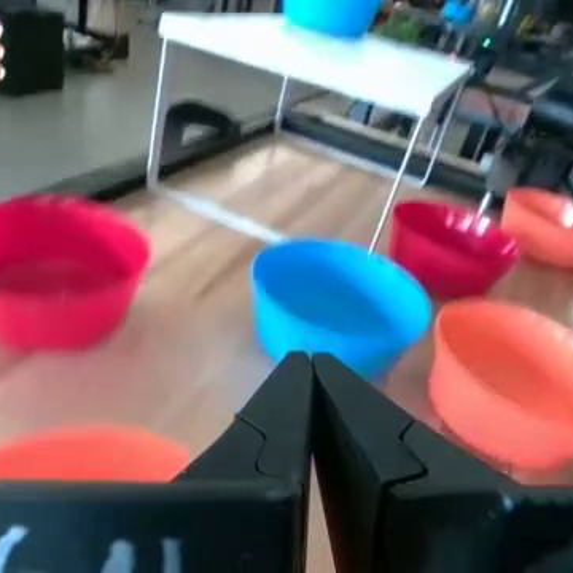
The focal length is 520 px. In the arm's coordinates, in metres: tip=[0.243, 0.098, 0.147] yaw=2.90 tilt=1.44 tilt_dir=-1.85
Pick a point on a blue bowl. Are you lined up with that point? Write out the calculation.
Blue bowl: pixel (338, 306)
Going straight down, the gripper lands: below the image
Error right in the image ≈ 0.065 m
Error up in the image ≈ 0.250 m
Image right, in the arm's axes = (cos(yaw), sin(yaw)) = (cos(2.90), sin(2.90)) = (-0.971, 0.239)
Image up, in the arm's axes = (-sin(yaw), cos(yaw)) = (-0.239, -0.971)
Move = error right × image right + error up × image up = 0.065 × (-0.971, 0.239) + 0.250 × (-0.239, -0.971) = (-0.123, -0.227) m
Goal = tip + move = (0.243, 0.098) + (-0.123, -0.227) = (0.120, -0.129) m
Length of the move = √((-0.123)² + (-0.227)²) = 0.258 m
Lined up (within 0.02 m)? 0.258 ≥ 0.02, so no
